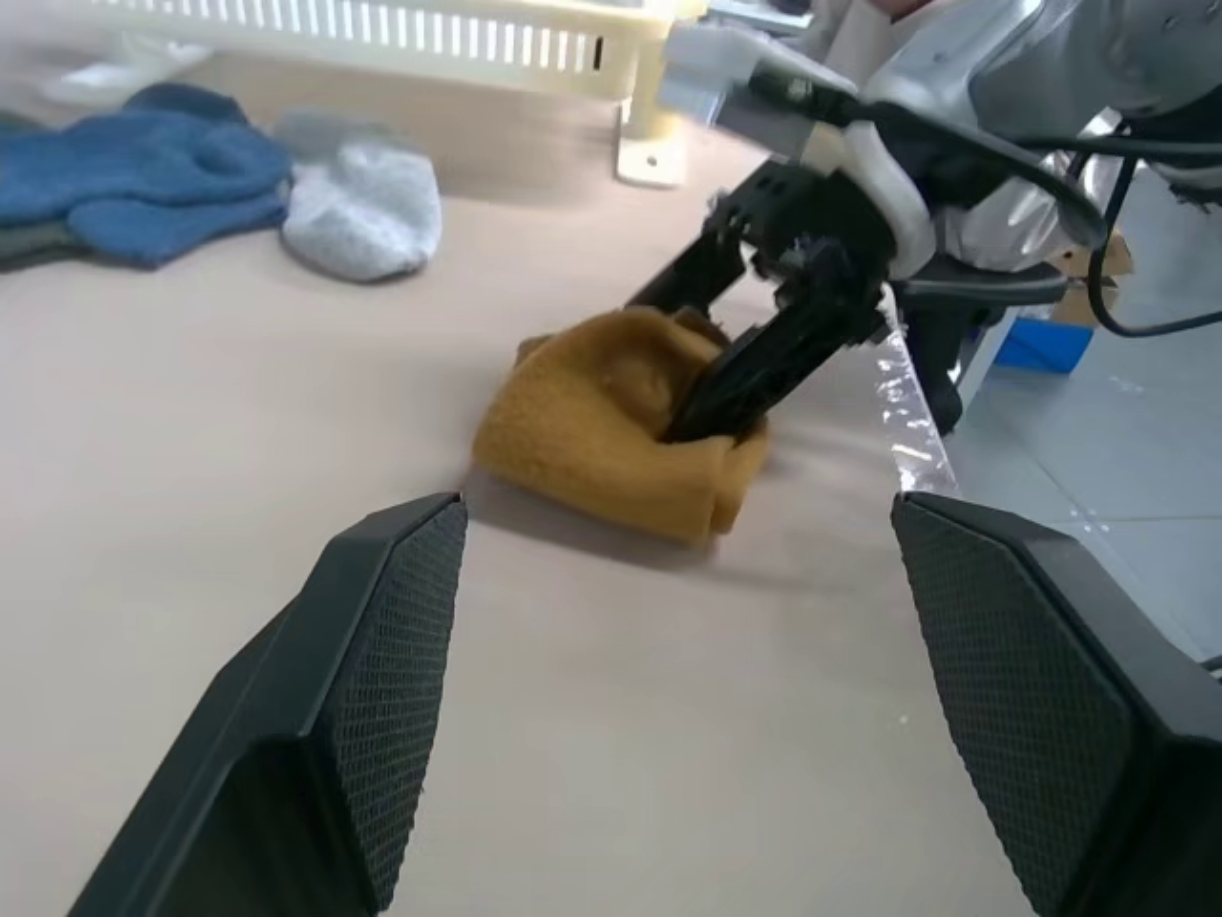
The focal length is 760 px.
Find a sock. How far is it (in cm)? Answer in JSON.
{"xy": [363, 220], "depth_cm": 33.1}
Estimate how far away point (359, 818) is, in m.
0.06
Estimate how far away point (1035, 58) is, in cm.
22.4
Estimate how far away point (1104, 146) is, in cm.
23.1
